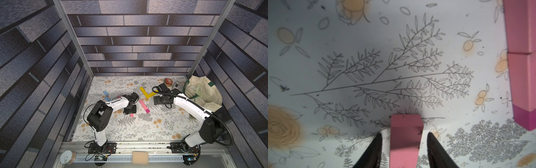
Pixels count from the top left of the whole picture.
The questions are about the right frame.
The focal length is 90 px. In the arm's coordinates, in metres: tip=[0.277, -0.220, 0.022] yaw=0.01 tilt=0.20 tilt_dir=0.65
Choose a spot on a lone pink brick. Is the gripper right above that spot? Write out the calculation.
Lone pink brick: pixel (405, 145)
Going straight down, the gripper lands at: (403, 137)
Error right in the picture ≈ 0.000 m
Error up in the picture ≈ 0.000 m
Picture right, in the arm's axes = (cos(yaw), sin(yaw)) = (cos(0.01), sin(0.01)) = (1.000, 0.010)
Picture up, in the arm's axes = (-sin(yaw), cos(yaw)) = (-0.010, 1.000)
Move = error right × picture right + error up × picture up = 0.000 × (1.000, 0.010) + 0.000 × (-0.010, 1.000) = (0.000, 0.000) m
New position = tip + move = (0.277, -0.220) + (0.000, 0.000) = (0.277, -0.220) m
Length of the move = √(0.000² + 0.000²) = 0.000 m
Lined up (within 0.02 m)? 0.000 < 0.02, so yes
